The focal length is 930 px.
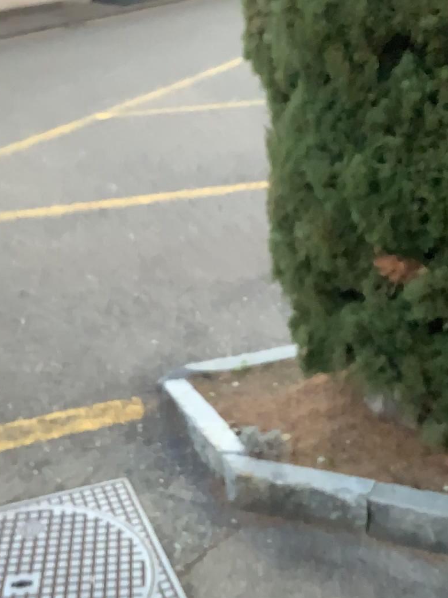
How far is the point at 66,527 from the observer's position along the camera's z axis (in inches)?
94.1

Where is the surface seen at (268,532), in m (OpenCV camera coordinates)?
(0.11, 0.57, 2.33)

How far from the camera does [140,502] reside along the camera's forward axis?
249 centimetres

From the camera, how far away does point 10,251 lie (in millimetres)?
4302

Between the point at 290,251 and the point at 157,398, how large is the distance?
2.78 feet

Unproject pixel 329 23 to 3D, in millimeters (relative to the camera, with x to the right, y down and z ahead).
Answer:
(221, -576, 1915)

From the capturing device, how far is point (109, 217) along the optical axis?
4.75 meters

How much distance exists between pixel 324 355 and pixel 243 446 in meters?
0.35

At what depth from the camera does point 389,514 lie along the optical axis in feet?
7.41

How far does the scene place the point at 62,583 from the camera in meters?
2.20

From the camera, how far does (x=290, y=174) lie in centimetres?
222

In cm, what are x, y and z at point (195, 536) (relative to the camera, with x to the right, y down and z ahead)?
(-7, 59, 234)

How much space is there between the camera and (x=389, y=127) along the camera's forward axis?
196cm

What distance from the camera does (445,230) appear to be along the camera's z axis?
6.79ft
